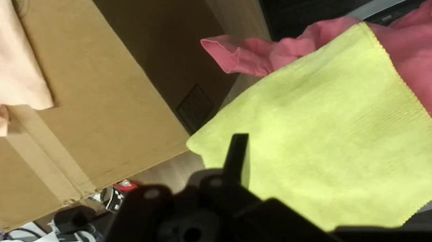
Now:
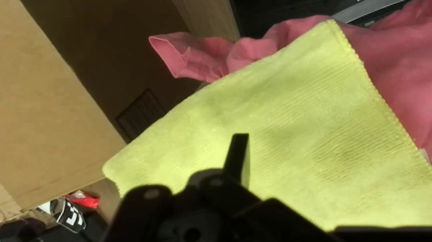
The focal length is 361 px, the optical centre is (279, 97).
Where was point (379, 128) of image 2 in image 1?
[402, 105]
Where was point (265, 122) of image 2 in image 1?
[314, 103]
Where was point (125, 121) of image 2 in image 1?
[183, 111]
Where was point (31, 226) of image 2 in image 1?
[82, 213]
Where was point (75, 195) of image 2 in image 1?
[122, 183]
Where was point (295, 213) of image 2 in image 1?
on the gripper
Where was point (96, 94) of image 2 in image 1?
[160, 88]
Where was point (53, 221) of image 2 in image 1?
[102, 208]
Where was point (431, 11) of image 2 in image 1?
out of view
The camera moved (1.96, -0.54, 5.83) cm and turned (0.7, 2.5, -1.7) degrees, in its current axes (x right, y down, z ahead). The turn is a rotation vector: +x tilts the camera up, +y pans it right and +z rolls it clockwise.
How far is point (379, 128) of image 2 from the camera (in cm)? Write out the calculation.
Same point in image 1: (402, 105)
Lens distortion: small
With the camera's turn undone = (402, 105) rotated by (-0.7, -2.5, 1.7) degrees = (384, 113)
Shift in y = 113 − 128 = -15 px
Pixels from centre = 113 − 97 = 16 px
Depth = (focal length × move down − pixels from centre × move ahead) ÷ shift = (361 × (-0.54) − 16 × 5.83) ÷ (-15) = (-194.94 − 93.28) ÷ (-15) = -288.22 ÷ (-15) = 19.2 cm
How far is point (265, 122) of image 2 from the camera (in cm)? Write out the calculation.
Same point in image 1: (314, 103)
Lens distortion: small
With the camera's turn undone = (314, 103) rotated by (-0.7, -2.5, 1.7) degrees = (298, 108)
Shift in x = 298 − 265 = 33 px
Pixels from centre = 298 − 279 = 19 px
Depth = (focal length × move right − pixels from centre × move ahead) ÷ shift = (361 × 1.96 − 19 × 5.83) ÷ 33 = (707.56 − 110.77) ÷ 33 = 596.79 ÷ 33 = 18.1 cm
